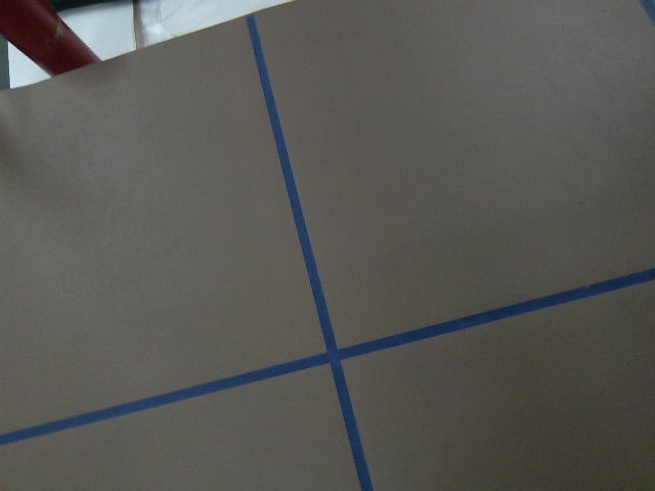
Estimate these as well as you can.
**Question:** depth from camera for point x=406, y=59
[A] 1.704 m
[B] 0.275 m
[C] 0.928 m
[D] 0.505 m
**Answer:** D

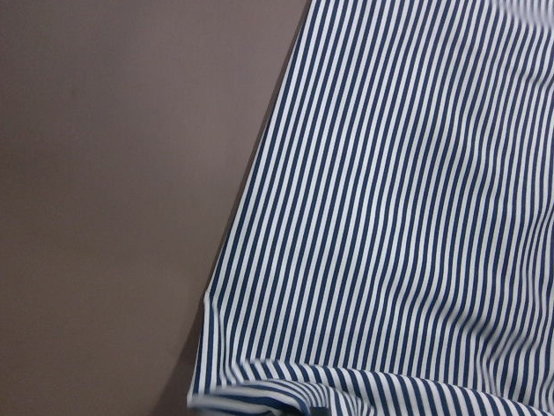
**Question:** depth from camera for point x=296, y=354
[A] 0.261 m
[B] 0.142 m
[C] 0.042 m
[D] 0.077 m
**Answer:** A

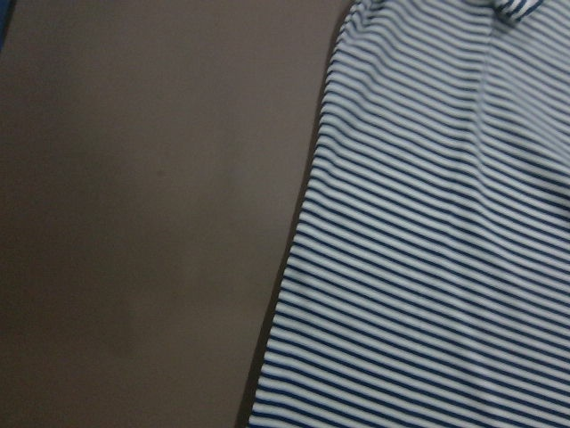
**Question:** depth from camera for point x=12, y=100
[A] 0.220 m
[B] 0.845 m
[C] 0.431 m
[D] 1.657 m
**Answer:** A

